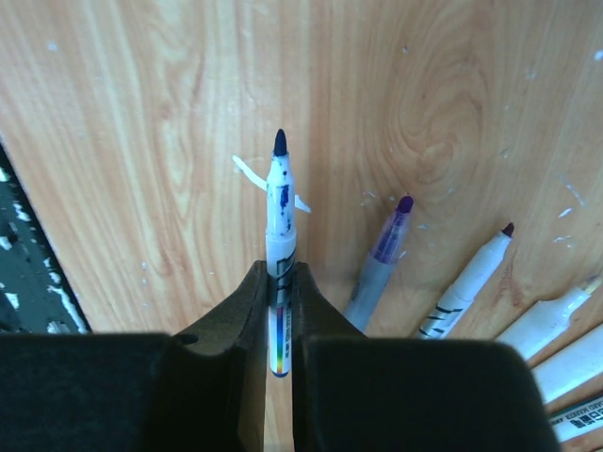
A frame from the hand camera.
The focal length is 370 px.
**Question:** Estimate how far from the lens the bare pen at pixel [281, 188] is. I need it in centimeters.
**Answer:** Roughly 9.1 centimeters from the viewpoint.

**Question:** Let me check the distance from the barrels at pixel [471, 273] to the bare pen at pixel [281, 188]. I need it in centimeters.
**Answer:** 8.3 centimeters or so.

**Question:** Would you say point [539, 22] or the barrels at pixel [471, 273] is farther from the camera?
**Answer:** Probably the barrels at pixel [471, 273].

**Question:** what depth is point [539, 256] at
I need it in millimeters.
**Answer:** It's 131 millimeters away.

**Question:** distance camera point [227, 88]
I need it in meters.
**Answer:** That's 0.118 meters.

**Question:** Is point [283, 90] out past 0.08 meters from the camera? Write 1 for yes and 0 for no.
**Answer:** 1

